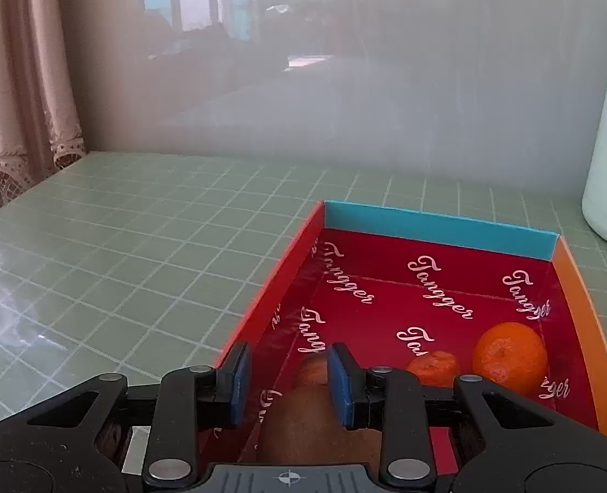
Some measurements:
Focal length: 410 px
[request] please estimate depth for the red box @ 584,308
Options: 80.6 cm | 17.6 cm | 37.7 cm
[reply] 17.6 cm
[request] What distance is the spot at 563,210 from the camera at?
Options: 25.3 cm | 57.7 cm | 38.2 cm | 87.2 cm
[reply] 38.2 cm
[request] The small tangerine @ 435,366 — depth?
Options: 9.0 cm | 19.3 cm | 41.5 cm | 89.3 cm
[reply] 19.3 cm
